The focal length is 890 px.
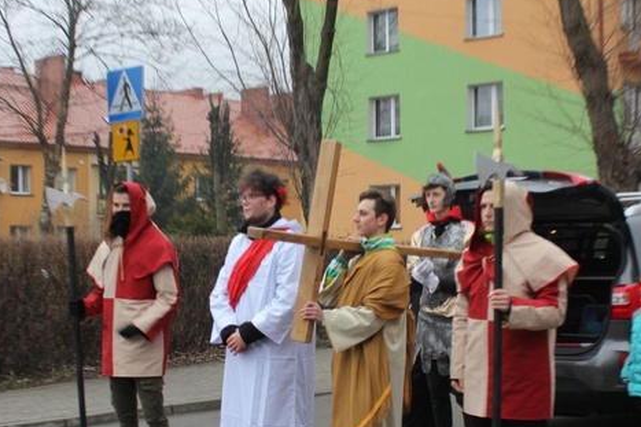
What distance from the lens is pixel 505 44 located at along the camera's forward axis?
28.9 meters

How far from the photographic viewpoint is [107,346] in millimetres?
5703

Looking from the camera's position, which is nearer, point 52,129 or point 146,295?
point 146,295

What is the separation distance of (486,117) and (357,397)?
25380 mm

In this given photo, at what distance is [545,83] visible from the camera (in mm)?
27754

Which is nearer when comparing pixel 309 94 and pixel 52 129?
pixel 309 94

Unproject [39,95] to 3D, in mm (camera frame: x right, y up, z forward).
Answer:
(-9852, 4123, 31433)

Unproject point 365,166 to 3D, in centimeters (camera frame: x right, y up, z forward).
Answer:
(163, 167, 3211)

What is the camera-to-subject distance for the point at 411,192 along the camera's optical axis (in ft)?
101

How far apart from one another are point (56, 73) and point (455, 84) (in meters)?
14.6

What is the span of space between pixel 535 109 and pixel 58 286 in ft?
66.0

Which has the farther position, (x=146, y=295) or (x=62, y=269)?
(x=62, y=269)

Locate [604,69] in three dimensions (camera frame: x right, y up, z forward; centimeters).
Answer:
(457, 231, 1440)

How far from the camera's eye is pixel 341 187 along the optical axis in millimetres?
32769

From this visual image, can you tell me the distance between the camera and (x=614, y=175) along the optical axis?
14764mm

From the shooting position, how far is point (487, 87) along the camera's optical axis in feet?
97.4

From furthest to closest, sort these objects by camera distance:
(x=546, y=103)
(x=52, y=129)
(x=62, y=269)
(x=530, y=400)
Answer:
(x=52, y=129)
(x=546, y=103)
(x=62, y=269)
(x=530, y=400)

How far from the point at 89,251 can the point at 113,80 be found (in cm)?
256

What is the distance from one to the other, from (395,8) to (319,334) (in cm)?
2005

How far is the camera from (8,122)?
46.7m

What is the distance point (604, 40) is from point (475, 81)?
11608 mm

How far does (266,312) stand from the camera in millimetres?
5198

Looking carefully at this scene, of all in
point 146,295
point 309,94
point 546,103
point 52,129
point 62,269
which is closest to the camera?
point 146,295
